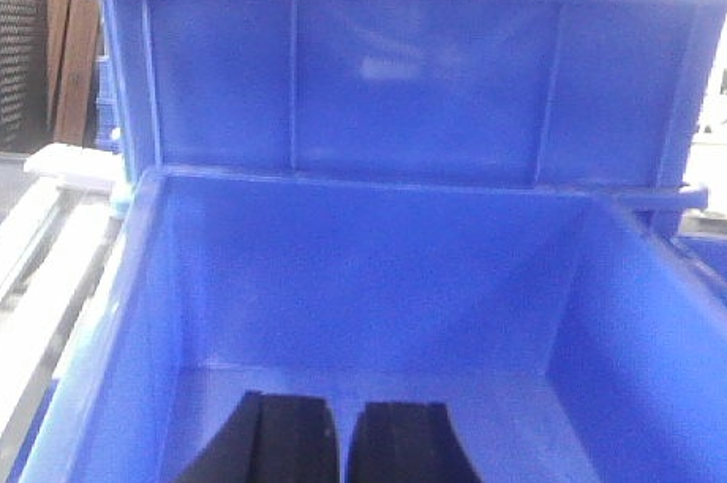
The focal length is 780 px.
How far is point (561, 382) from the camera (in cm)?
63.0
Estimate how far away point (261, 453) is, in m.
0.100
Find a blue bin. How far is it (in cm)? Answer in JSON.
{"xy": [500, 70], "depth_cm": 57.2}
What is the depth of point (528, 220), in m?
0.593
